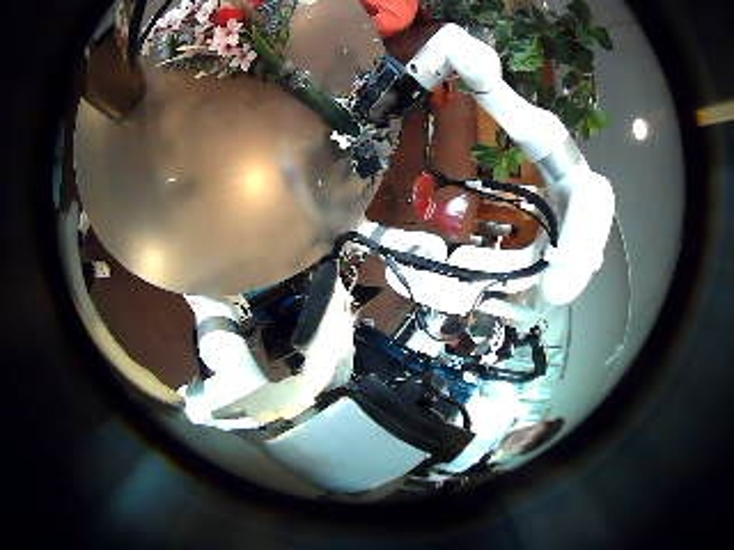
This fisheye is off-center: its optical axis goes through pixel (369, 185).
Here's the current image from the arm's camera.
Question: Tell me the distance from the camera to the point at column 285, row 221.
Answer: Roughly 33.9 centimeters from the viewpoint.

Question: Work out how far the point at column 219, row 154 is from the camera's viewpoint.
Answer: That's 23.5 centimeters.

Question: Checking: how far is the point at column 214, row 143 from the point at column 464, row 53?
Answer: About 43.6 centimeters apart.

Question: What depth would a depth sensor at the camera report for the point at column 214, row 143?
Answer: Approximately 22.6 centimeters.

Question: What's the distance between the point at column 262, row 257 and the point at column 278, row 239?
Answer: 5.2 centimeters or so.

